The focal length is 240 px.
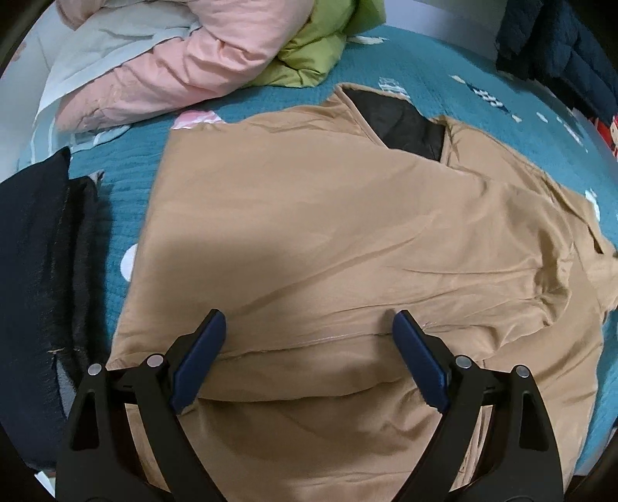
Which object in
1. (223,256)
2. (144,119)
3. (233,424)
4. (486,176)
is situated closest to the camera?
(233,424)

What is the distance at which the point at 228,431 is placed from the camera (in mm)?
90

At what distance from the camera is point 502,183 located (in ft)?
0.561

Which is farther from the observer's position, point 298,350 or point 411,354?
point 298,350

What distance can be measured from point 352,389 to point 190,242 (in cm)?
11.9

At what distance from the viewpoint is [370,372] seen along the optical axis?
0.343 ft

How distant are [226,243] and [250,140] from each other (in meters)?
0.092

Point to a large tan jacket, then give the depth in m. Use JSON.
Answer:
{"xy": [328, 239], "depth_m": 0.134}

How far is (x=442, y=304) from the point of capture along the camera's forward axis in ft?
0.396

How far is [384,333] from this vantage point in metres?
0.115

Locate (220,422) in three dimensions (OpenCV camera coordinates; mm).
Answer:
(-46, 88, 93)

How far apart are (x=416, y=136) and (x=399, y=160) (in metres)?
0.064

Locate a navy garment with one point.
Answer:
(559,46)

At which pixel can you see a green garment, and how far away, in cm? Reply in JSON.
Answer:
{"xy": [309, 54], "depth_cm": 24.2}

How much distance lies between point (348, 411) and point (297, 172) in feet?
0.485

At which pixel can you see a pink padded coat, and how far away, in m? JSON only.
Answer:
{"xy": [185, 65], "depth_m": 0.178}

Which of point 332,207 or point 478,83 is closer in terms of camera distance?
point 332,207

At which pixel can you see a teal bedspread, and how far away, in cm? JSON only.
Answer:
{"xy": [127, 181], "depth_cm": 20.4}

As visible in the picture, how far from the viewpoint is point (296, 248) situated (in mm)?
130

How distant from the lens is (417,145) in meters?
0.189

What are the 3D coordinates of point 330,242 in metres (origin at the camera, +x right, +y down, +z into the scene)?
(0.012, -0.005, 0.133)

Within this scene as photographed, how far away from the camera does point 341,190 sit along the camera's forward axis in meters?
0.149
